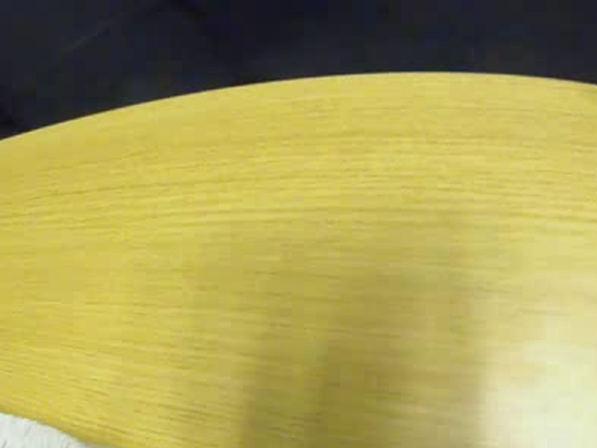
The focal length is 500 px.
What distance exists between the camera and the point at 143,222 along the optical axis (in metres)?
0.226

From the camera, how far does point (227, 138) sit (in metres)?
0.247

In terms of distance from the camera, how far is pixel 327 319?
0.173 m

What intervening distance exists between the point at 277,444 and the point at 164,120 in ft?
0.681

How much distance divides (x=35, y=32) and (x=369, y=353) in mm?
557

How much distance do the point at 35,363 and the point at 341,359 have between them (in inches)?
5.43

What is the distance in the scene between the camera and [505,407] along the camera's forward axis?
0.139 metres

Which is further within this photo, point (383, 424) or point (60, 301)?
point (60, 301)

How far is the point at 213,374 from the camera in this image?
16.8 centimetres

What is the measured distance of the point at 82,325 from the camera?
0.195 m

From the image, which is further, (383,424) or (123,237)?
(123,237)

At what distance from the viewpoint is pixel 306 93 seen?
0.832ft

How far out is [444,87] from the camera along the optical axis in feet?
0.768

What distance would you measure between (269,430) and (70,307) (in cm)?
11.8

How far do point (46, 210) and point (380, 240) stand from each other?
0.187 meters

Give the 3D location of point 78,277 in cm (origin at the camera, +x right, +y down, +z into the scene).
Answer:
(-10.5, 2.7, 21.4)

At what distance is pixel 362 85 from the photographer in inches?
9.69

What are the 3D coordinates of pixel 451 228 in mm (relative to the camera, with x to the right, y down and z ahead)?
(61, -1, 186)

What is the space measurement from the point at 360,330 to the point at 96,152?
0.648 ft

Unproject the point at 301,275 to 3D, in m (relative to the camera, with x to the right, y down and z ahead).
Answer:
(0.001, 0.022, 0.187)
